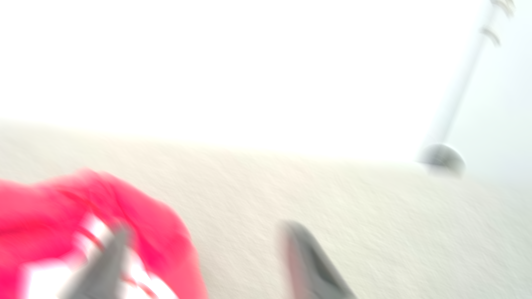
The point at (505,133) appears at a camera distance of 25.8 in.
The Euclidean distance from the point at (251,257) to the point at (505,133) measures 21.3 in.
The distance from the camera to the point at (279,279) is 10.4 in.
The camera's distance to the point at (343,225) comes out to 12.6 in.
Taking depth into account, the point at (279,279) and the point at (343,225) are 3.2 in apart.
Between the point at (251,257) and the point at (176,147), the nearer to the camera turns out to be the point at (251,257).
